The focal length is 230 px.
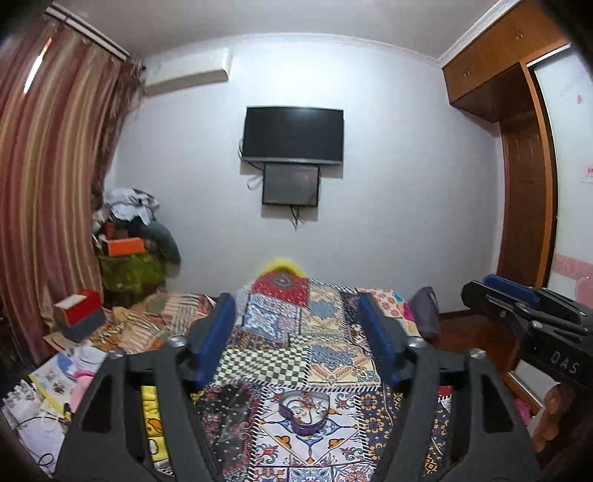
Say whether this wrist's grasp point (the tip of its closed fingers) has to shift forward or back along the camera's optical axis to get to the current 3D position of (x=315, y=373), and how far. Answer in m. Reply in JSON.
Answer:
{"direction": "forward", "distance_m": 0.337}

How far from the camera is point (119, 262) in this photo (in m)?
1.247

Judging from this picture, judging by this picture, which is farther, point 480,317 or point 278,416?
point 480,317

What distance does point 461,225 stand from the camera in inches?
65.09

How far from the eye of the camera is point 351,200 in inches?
65.22

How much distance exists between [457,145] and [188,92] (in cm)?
246.2

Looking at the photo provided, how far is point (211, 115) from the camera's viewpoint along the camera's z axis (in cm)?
158.1

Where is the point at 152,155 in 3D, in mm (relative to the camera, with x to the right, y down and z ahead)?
(-1288, -744, 1624)

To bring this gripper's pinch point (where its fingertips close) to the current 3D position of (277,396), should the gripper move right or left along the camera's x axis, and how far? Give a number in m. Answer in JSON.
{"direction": "left", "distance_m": 0.041}

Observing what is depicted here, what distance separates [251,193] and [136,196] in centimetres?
91.4

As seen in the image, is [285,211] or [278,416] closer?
[278,416]

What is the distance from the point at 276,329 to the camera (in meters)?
0.778

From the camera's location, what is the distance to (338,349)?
59.6 centimetres

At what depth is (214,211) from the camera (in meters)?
1.687

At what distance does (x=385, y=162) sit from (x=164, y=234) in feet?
5.861

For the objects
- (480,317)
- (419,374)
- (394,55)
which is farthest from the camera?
(480,317)

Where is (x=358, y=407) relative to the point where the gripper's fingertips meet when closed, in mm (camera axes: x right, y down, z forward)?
(129, 322, 243)

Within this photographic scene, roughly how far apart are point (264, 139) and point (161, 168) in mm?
937

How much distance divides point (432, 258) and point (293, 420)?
182.6 cm

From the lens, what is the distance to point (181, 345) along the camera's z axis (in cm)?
7.8

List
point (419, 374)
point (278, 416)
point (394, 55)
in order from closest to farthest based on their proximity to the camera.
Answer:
point (419, 374)
point (278, 416)
point (394, 55)

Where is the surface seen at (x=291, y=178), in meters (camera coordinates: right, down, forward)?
(-0.044, -0.427, 1.572)

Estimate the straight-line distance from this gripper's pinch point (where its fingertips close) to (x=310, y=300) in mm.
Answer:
858

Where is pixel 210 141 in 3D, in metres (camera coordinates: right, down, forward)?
(-0.692, -0.776, 1.611)

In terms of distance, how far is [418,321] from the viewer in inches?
57.91

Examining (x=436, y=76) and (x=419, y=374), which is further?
(x=436, y=76)

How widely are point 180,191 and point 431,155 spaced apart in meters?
2.117
